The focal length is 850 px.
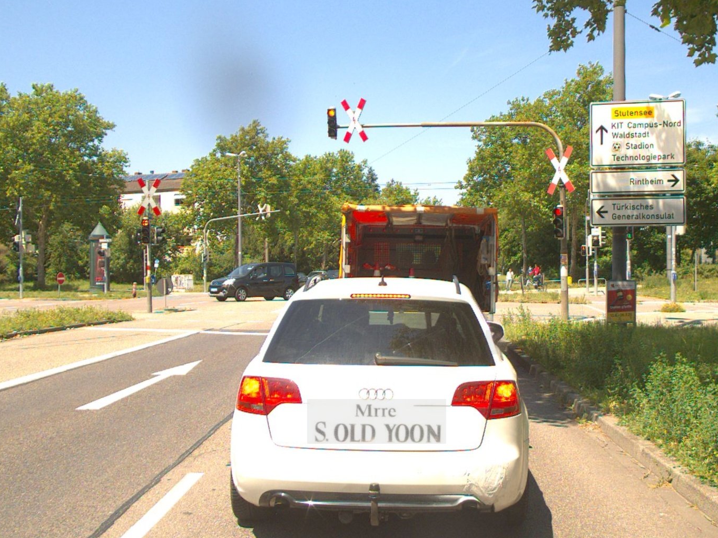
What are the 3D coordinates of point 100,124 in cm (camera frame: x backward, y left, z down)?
(-7205, 2157, -1153)

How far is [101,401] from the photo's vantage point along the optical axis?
32.1ft

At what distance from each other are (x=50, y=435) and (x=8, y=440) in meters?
0.40

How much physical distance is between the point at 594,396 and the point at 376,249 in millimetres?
6587

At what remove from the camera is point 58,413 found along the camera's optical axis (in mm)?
8992

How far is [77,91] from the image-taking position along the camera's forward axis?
2796 inches

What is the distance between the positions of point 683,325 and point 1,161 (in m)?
60.6

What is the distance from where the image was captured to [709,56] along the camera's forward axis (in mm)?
10842

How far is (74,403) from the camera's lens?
9801 mm

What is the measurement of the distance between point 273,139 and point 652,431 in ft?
233

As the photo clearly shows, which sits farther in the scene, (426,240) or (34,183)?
(34,183)

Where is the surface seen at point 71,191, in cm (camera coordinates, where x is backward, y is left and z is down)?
(-6775, 2251, -580)

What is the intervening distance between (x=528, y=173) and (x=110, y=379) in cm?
5490

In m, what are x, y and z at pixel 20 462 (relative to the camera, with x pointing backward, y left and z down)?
(-6.75, 2.64, 1.44)

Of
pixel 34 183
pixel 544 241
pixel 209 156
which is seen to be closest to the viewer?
pixel 34 183

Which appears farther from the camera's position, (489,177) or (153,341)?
(489,177)

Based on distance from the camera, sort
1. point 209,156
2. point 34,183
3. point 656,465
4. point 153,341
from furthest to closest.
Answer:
point 209,156 > point 34,183 > point 153,341 > point 656,465

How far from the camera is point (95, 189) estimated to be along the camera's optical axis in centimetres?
7030

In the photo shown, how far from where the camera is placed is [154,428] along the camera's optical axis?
26.5 feet

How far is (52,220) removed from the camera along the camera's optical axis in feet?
251

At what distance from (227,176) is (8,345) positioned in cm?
5771

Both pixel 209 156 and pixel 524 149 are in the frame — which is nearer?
pixel 524 149

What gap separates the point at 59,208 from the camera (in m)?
67.8
